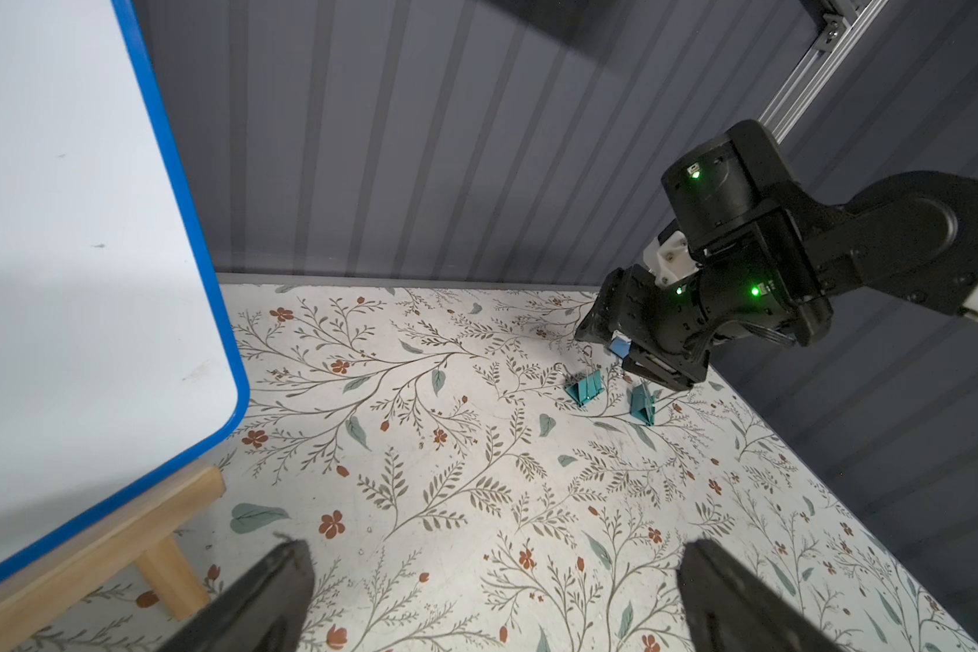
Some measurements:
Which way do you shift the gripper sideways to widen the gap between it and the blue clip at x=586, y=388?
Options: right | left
left
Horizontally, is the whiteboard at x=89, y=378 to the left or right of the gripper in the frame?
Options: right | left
left
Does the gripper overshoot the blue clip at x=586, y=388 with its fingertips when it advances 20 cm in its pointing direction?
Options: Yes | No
No
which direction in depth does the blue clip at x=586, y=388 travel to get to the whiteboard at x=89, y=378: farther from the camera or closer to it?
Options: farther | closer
closer
